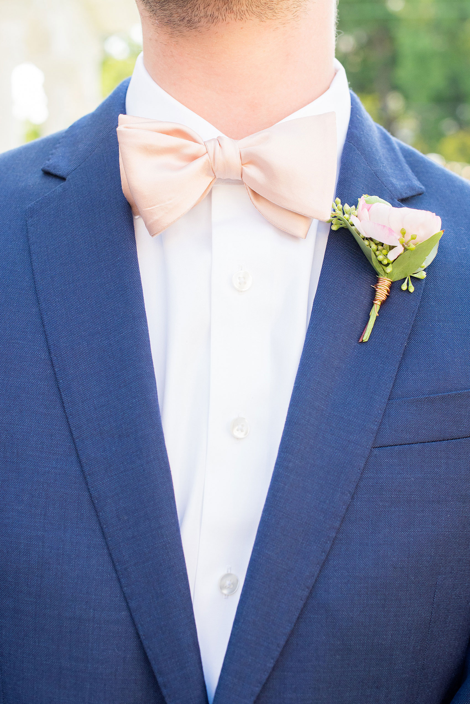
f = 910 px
The shirt collar at (179, 112) sits 0.558 meters from the camera.
Between the shirt collar at (179, 112) and the boutonniere at (390, 244), the distance is 0.157 meters.
Measured from the camera, the boutonniere at (390, 244) is 0.505 meters away.
Relative to the camera, the pink bow tie at (252, 161) sits at a depth of 0.522 meters.
The pink flower at (394, 224) appears at a camera distance of 0.508 meters.
